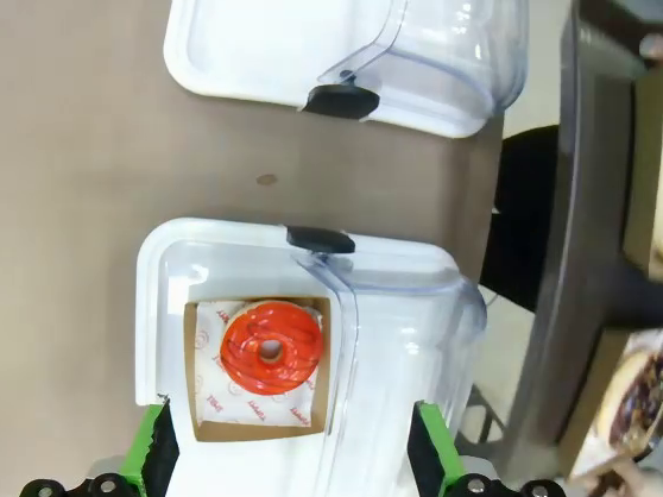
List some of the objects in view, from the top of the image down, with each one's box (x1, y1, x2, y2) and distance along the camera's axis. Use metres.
- white plastic tray: [164, 0, 486, 138], 0.339 m
- cardboard tray: [183, 297, 332, 442], 0.409 m
- red frosted donut: [220, 301, 323, 396], 0.376 m
- cardboard tray: [558, 329, 661, 479], 0.249 m
- chocolate donut: [596, 351, 663, 448], 0.255 m

